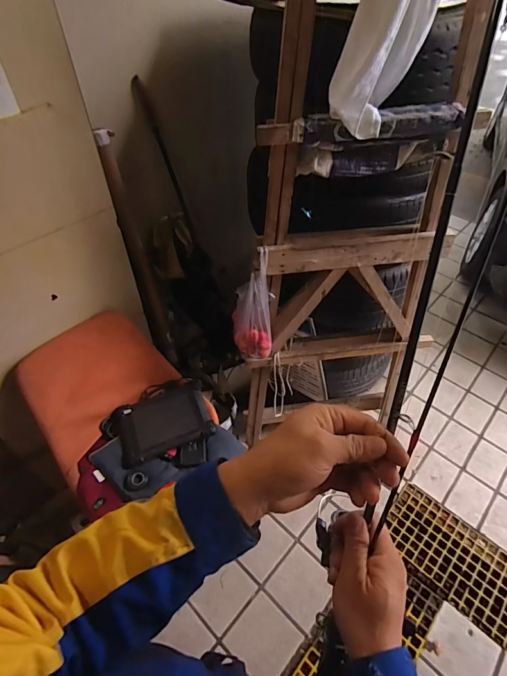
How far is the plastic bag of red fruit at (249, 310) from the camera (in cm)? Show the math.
Endpoints: (259, 247), (264, 359)
Actual size ≈ 34.2 cm
Apparent size = √((264 - 259)² + (359 - 247)²) = 112 px
Focal length ≈ 380 px
Depth = focal length × actual size / apparent size = 380 × 34.2 / 112 = 116.0 cm
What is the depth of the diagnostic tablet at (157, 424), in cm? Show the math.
Endpoints: (120, 443), (205, 402)
Actual size ≈ 31.7 cm
Apparent size = √((205 - 120)² + (443 - 402)²) = 94 px
Depth = focal length × actual size / apparent size = 380 × 31.7 / 94 = 128.1 cm
